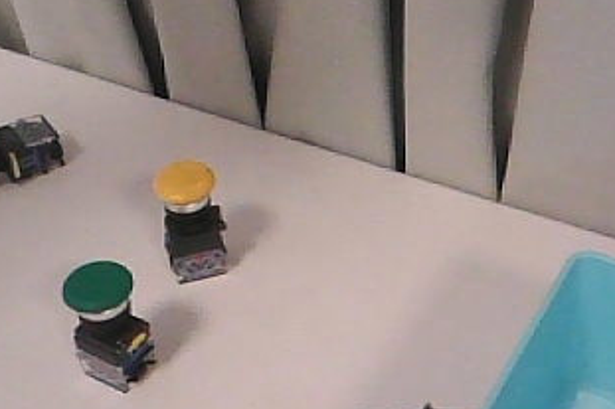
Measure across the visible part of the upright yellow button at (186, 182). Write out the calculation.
True size ≈ 3.8 cm
Endpoints: (155, 189), (215, 177)
Size in pixels = √((215 - 155)² + (189 - 177)²) = 61 px
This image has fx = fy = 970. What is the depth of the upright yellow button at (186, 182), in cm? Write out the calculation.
Depth = focal length × true size / size in pixels = 970 × 3.8 / 61 = 60.4 cm
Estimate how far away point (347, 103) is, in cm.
71.5
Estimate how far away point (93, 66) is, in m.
0.814
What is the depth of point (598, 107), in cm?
61.1
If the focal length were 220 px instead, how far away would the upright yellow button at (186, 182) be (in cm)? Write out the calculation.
Depth = focal length × true size / size in pixels = 220 × 3.8 / 61 = 13.7 cm
